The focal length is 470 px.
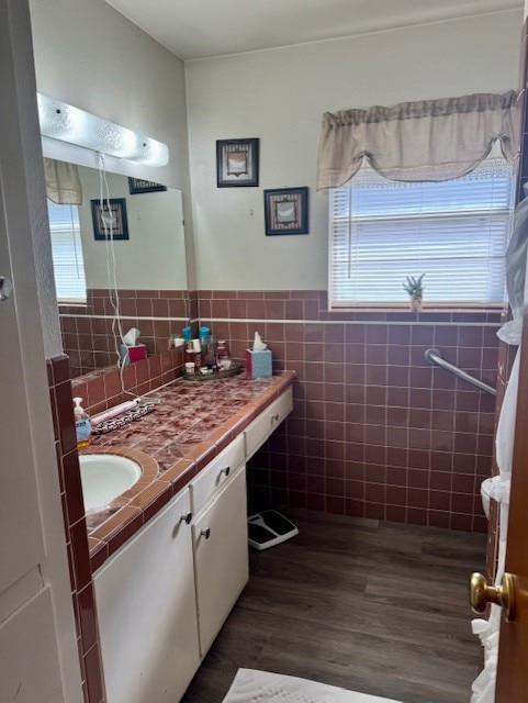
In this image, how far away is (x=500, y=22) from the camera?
6.82 feet

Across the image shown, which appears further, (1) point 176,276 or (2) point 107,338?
(1) point 176,276

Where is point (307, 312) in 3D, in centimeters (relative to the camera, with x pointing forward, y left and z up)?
(257, -24, 21)

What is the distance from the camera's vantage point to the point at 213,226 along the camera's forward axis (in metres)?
2.66

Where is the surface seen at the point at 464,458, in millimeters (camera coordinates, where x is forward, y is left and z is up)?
(2463, -1044, -556)

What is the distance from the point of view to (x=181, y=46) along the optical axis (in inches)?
92.7

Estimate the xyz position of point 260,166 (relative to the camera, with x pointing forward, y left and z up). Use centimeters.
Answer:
(252, 2, 98)

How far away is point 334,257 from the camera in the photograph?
2516mm

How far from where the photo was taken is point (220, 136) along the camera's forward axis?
8.38ft

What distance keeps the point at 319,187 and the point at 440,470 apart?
159cm

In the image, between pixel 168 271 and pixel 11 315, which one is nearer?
pixel 11 315

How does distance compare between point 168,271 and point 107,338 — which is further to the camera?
point 168,271

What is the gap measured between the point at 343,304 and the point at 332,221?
0.44 meters

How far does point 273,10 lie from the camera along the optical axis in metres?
2.04

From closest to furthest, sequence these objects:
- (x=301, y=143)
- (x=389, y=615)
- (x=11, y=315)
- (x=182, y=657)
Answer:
(x=11, y=315), (x=182, y=657), (x=389, y=615), (x=301, y=143)

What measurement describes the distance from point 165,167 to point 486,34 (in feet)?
5.22

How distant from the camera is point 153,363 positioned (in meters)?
2.32

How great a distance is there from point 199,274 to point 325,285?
74 centimetres

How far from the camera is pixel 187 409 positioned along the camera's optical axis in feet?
6.65

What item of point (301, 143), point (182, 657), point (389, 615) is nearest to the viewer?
point (182, 657)

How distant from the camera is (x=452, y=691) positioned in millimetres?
1628

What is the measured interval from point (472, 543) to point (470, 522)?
11 cm

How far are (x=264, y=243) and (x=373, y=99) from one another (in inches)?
34.4
